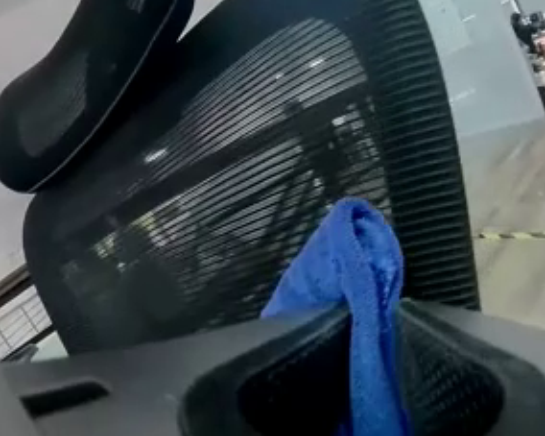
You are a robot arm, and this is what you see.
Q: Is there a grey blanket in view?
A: No
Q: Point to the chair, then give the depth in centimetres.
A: column 254, row 150, 18.0cm
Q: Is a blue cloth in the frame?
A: Yes
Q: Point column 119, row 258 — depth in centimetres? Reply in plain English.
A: It's about 27.2cm away.
